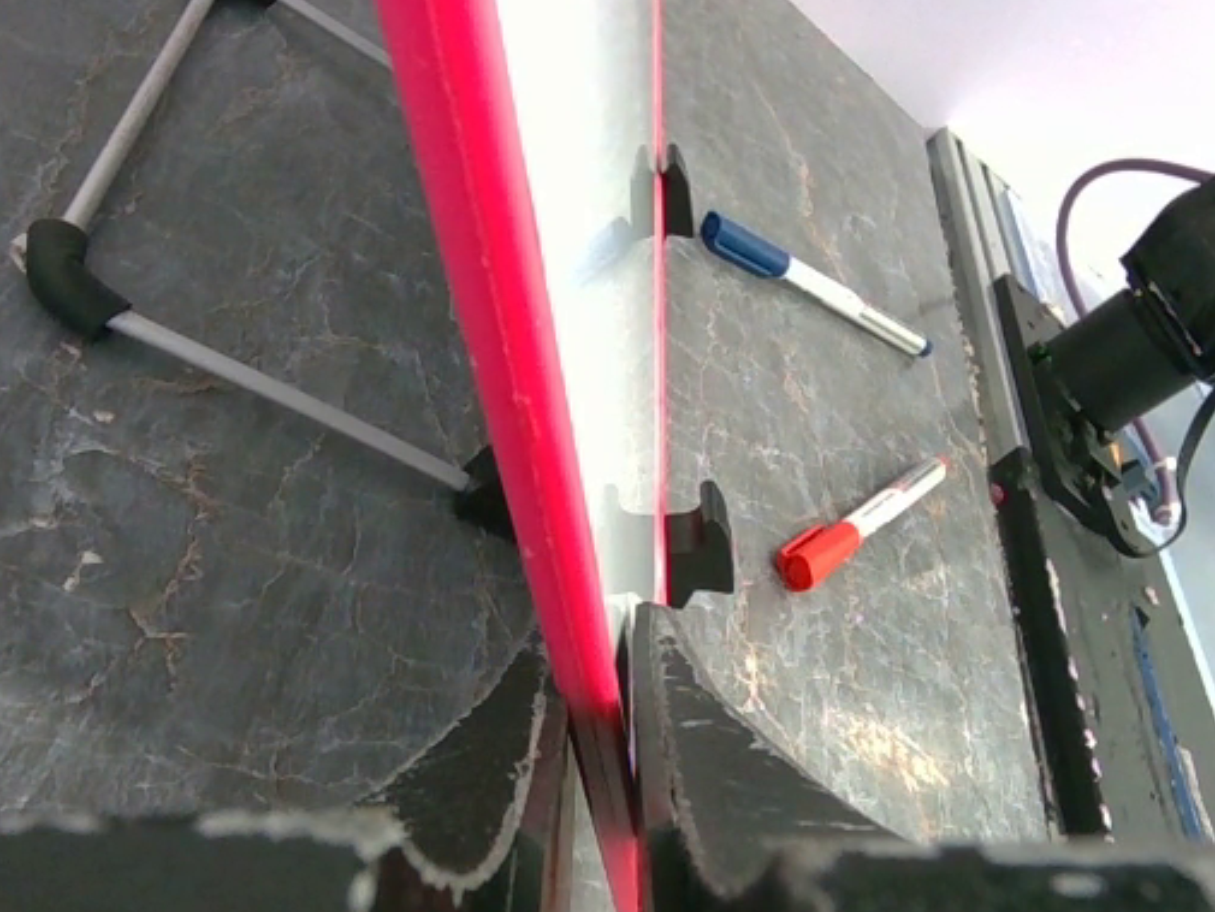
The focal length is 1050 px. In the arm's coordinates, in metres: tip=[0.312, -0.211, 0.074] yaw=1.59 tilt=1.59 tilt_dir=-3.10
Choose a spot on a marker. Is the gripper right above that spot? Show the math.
Marker: at (735, 244)
Going straight down, the gripper lands at: (389, 803)
Offset right in the image ≈ 0.107 m
Offset up in the image ≈ 0.260 m
Image right, in the arm's axes = (cos(yaw), sin(yaw)) = (cos(1.59), sin(1.59)) = (-0.019, 1.000)
Image up, in the arm's axes = (-sin(yaw), cos(yaw)) = (-1.000, -0.019)
Move = offset right · image right + offset up · image up = 0.107 · (-0.019, 1.000) + 0.260 · (-1.000, -0.019) = (-0.262, 0.102) m
Target = tip + move = (0.312, -0.211) + (-0.262, 0.102) = (0.050, -0.109) m
Length of the move = √((-0.262)² + 0.102²) = 0.281 m
Lined up (within 0.02 m)? 0.281 ≥ 0.02, so no
